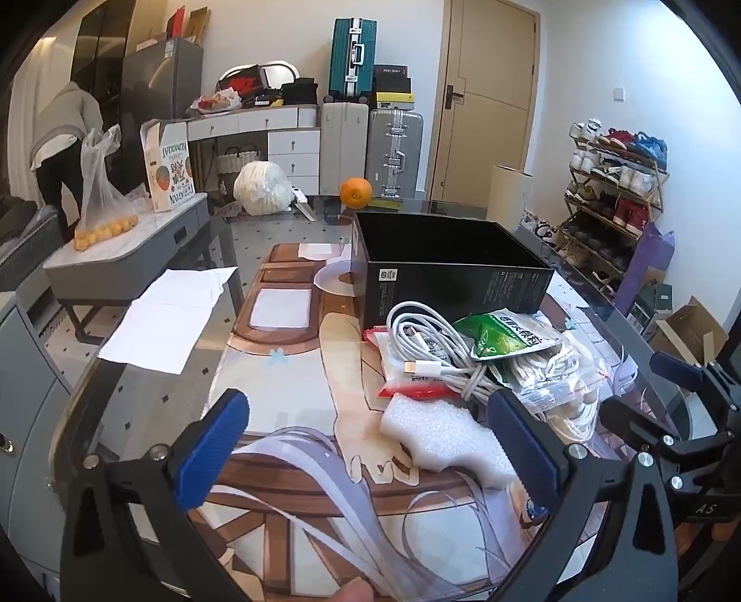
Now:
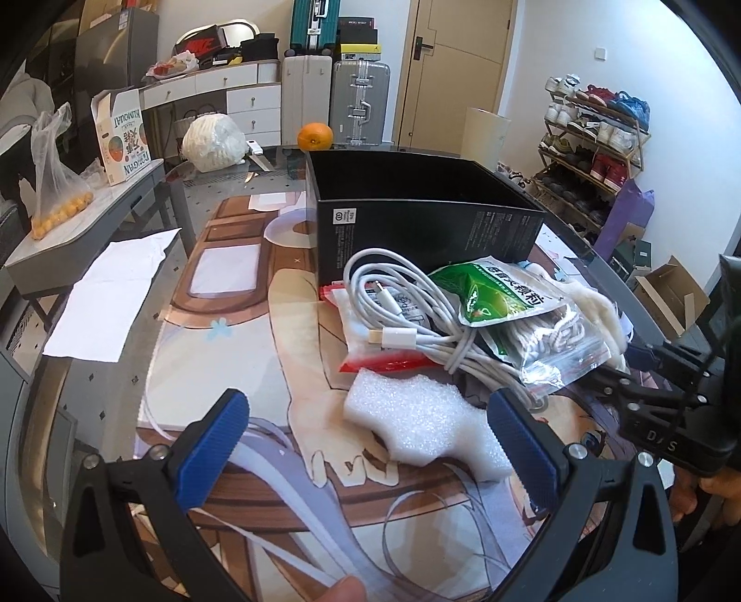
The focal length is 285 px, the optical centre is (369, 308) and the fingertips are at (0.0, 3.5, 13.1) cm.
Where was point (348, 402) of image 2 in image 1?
[384, 417]
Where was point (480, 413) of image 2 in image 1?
[487, 431]
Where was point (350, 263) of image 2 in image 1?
[391, 312]
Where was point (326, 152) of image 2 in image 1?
[371, 214]
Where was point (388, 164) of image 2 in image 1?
[424, 227]
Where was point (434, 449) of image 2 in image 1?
[448, 454]
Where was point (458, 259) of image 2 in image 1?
[477, 311]
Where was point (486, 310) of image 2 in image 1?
[493, 349]
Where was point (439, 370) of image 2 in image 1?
[457, 398]
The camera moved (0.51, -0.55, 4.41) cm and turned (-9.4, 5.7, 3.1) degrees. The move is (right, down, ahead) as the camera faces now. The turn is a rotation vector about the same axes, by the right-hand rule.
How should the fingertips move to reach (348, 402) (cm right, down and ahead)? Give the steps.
Same point in image 1: (384, 417)
Lens distortion: too large to triangulate
Estimated depth ≈ 12.4 cm
Right of the camera ≈ -0.9 cm
Down from the camera ≈ 4.3 cm
Offset = (right, down, depth) − fingertips = (-0.9, 4.3, 12.4) − (0.0, 3.5, 13.1) = (-0.9, 0.8, -0.7) cm
Would closing now pinch that exact spot? yes
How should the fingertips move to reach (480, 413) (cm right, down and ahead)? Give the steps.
Same point in image 1: (487, 431)
Lens distortion: too large to triangulate
Estimated depth ≈ 12.4 cm
Right of the camera ≈ 5.4 cm
Down from the camera ≈ 5.1 cm
Offset = (right, down, depth) − fingertips = (5.4, 5.1, 12.4) − (0.0, 3.5, 13.1) = (5.4, 1.6, -0.7) cm
Would closing now pinch that exact spot? no
